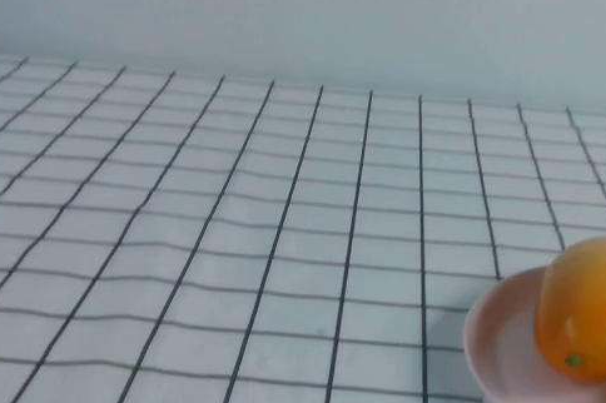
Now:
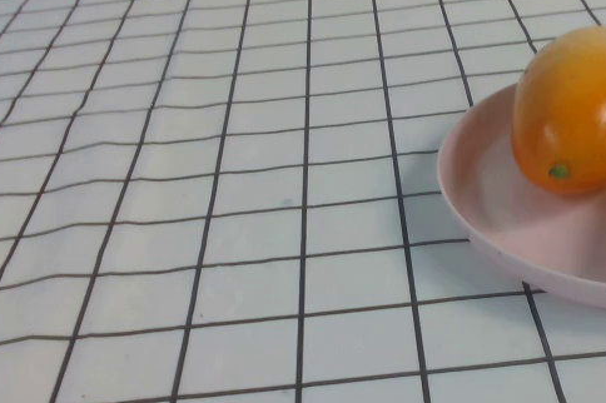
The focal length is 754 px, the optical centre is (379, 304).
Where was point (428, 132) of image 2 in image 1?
[456, 291]
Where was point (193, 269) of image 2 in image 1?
[227, 379]
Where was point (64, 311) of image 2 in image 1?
[103, 397]
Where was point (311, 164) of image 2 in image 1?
[346, 300]
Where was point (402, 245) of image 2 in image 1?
[421, 394]
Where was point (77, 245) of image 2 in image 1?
[123, 336]
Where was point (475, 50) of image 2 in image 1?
[506, 223]
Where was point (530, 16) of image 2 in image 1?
[558, 202]
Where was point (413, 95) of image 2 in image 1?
[446, 254]
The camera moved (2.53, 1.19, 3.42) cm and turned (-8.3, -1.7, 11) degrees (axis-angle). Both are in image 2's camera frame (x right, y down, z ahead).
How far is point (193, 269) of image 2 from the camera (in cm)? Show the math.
In image 1: (227, 379)
Lens distortion: small
With the camera's turn undone = (227, 379) rotated by (8.3, 1.7, -11) degrees = (257, 295)
Parallax in x = 257 − 193 = 64 px
Pixels from centre = 257 − 379 = -122 px
Depth = (focal length × move right − pixels from centre × move ahead) ÷ parallax = (754 × 2.53 − (-122) × 3.42) ÷ 64 = (1907.62 − (-417.24)) ÷ 64 = 2324.86 ÷ 64 = 36.3 cm
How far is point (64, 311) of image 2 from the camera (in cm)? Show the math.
In image 1: (103, 397)
Lens distortion: small
With the camera's turn undone = (103, 397) rotated by (8.3, 1.7, -11) degrees = (143, 335)
Parallax in x = 143 − 64 = 79 px
Pixels from centre = 143 − 379 = -236 px
Depth = (focal length × move right − pixels from centre × move ahead) ÷ parallax = (754 × 2.53 − (-236) × 3.42) ÷ 79 = (1907.62 − (-807.12)) ÷ 79 = 2714.74 ÷ 79 = 34.4 cm
